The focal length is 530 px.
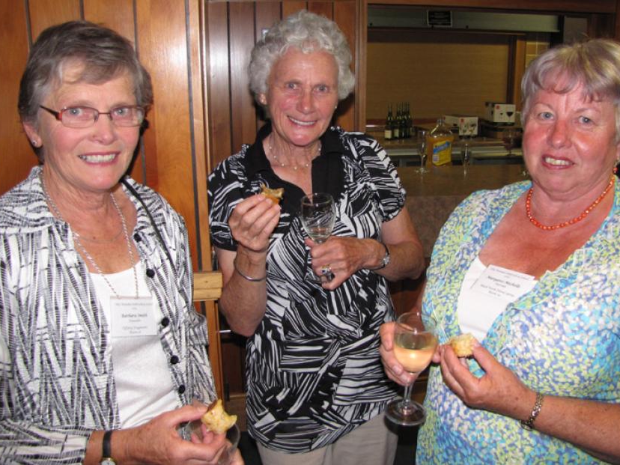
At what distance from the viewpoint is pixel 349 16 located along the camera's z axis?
11.8 feet

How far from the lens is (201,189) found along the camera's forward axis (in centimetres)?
209

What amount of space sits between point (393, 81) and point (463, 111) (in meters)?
1.46

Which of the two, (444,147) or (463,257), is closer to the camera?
(463,257)

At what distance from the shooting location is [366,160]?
2.20m

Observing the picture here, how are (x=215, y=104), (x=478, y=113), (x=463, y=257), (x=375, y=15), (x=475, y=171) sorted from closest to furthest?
(x=463, y=257), (x=215, y=104), (x=475, y=171), (x=375, y=15), (x=478, y=113)

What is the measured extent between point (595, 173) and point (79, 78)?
1.47m

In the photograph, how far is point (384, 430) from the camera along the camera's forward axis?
2.12 metres

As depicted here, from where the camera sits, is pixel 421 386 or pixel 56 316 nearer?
pixel 56 316

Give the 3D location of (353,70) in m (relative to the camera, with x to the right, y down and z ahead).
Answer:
(0.30, -1.13, 3.67)

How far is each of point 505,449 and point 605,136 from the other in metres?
0.95

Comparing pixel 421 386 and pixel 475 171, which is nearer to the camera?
pixel 421 386

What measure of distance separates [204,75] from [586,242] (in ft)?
4.72

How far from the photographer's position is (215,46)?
11.9 feet

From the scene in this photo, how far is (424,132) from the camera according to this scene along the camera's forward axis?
5.12 m

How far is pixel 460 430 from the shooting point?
162 centimetres

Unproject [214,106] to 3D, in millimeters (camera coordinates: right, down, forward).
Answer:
(-666, -879, 3719)

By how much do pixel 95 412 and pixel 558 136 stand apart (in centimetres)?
154

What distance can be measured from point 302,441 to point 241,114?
2.41m

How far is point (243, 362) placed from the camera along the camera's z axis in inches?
151

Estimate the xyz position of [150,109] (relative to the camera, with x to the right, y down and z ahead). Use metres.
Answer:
(-0.60, -0.46, 2.01)

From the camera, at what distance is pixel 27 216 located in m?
1.47

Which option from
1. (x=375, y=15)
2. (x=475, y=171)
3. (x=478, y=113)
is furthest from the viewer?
(x=478, y=113)
